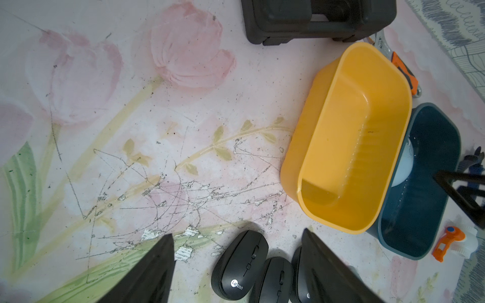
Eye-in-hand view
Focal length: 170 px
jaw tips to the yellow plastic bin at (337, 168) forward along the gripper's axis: 20 cm
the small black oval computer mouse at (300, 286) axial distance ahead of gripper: 9 cm
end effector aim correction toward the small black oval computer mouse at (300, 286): Right: 10 cm / down: 22 cm
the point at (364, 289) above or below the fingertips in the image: Below
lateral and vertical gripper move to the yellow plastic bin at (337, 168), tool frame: Right: 18 cm / down: 8 cm
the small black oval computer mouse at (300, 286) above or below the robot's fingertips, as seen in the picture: Below
